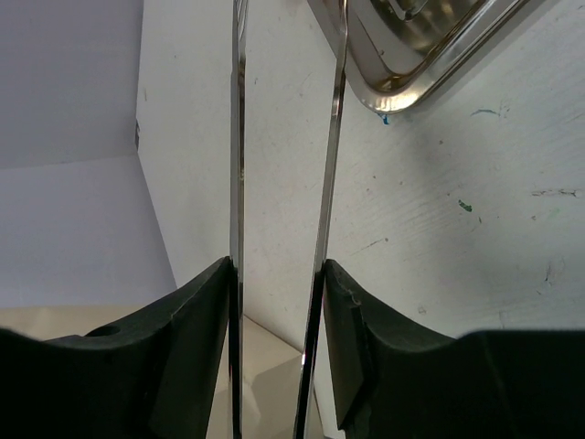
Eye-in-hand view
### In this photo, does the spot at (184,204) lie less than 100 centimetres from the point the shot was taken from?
yes

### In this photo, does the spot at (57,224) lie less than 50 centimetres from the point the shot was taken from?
no

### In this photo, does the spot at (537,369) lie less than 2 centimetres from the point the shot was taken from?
no

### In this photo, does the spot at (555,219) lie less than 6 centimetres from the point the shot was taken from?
no

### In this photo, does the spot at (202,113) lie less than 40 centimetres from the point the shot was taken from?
no

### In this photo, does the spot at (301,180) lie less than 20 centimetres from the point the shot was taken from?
no

